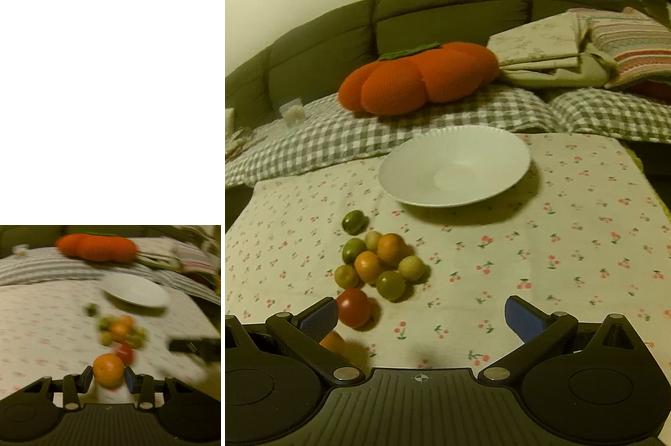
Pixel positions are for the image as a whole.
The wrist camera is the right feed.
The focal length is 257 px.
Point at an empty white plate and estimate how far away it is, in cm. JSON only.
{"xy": [455, 172], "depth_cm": 37.4}
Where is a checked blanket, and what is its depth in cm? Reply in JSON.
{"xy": [353, 133], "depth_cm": 48.2}
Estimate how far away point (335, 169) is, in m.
0.489
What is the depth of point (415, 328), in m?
0.225
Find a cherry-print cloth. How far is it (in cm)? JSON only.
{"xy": [576, 258], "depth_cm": 22.9}
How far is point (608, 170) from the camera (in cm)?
29.4
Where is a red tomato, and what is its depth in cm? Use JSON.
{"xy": [353, 308], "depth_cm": 23.0}
